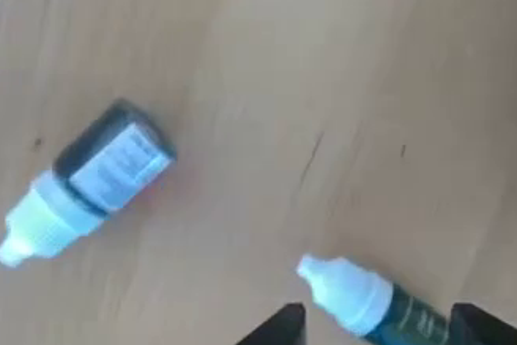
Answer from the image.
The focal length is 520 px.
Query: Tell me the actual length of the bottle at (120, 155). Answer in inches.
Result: ~2.0 inches
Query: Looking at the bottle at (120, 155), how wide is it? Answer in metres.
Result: ~0.016 metres
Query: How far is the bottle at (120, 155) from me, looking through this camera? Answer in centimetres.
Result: ~11.5 centimetres
